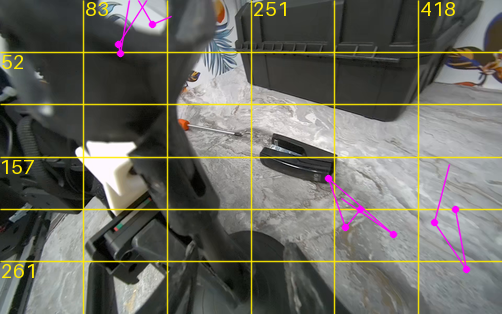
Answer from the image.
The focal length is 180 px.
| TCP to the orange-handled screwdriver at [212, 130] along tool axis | 31.8 cm |
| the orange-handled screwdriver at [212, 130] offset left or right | 7.4 cm left |
